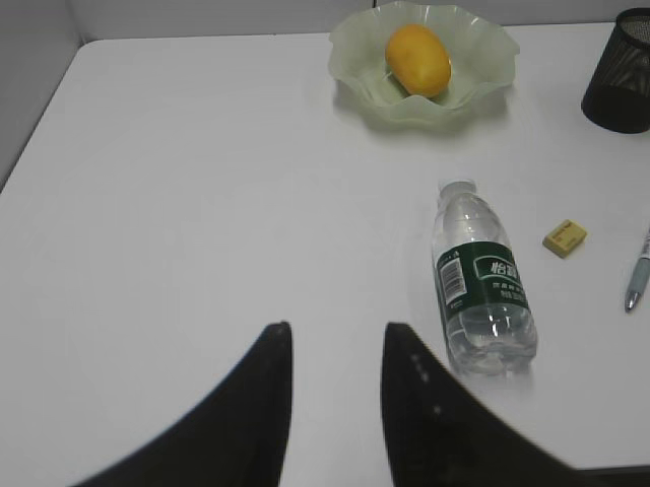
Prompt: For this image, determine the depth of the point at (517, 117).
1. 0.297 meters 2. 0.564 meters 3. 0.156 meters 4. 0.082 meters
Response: 2.

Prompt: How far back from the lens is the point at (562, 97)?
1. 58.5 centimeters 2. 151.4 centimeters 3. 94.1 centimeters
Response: 1.

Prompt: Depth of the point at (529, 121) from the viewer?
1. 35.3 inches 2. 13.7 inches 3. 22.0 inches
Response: 3.

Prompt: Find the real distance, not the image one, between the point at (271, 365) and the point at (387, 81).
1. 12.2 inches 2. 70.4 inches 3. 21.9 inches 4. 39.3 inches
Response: 3.

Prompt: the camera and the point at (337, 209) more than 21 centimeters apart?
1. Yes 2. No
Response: 1.

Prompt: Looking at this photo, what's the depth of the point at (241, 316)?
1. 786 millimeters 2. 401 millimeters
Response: 2.

